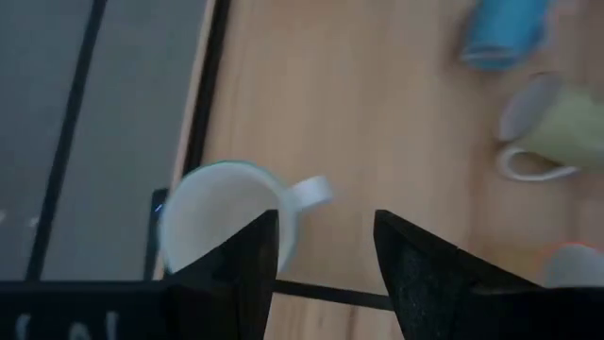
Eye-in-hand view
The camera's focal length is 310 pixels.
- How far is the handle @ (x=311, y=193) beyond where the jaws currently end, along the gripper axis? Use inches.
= 3.1
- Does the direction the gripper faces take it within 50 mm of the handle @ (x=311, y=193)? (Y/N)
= Y
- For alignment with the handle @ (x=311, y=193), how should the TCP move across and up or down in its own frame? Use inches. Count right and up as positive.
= (-0.2, -0.9)
